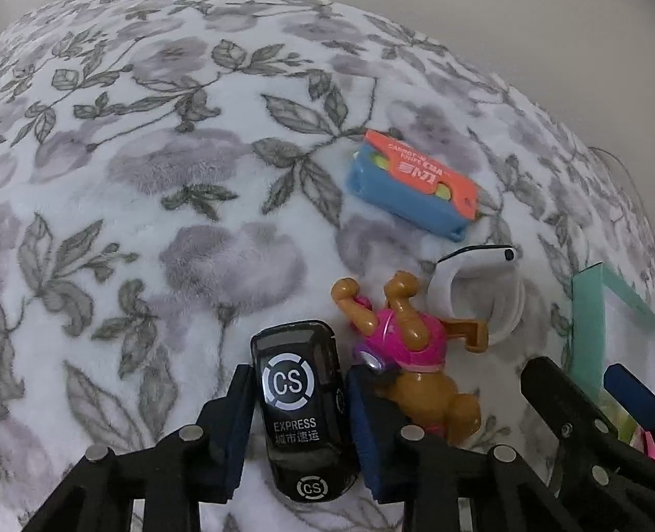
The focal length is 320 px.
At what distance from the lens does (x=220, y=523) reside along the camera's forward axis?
94 millimetres

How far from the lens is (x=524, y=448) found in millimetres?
136

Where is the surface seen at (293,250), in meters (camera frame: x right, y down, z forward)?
(-0.016, -0.007, 0.146)

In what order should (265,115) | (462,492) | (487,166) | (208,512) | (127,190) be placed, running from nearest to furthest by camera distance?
1. (462,492)
2. (208,512)
3. (127,190)
4. (265,115)
5. (487,166)

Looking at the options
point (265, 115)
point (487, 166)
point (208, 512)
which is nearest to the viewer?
point (208, 512)

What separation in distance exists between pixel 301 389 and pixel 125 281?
93mm

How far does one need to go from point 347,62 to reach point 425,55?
10.1 cm

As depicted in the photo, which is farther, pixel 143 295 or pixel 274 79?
pixel 274 79

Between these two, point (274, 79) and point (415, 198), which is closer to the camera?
point (415, 198)

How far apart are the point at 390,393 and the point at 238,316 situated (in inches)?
2.73

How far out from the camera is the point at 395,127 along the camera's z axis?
193 millimetres

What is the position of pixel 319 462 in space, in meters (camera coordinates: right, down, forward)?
(-0.002, 0.065, 0.090)

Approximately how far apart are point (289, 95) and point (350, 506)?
0.762 feet

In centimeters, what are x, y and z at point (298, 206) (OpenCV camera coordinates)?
(-1.4, -2.9, 15.5)

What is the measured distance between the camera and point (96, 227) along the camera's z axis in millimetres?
126

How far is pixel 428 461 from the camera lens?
0.06 metres

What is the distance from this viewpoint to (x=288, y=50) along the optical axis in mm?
207

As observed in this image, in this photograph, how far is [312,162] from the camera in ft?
0.55

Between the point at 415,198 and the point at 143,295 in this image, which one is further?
the point at 415,198

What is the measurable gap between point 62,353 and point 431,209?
19.2 centimetres

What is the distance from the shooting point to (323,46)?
0.716 ft

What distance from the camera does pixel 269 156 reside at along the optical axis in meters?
0.16

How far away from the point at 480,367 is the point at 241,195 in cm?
15.1
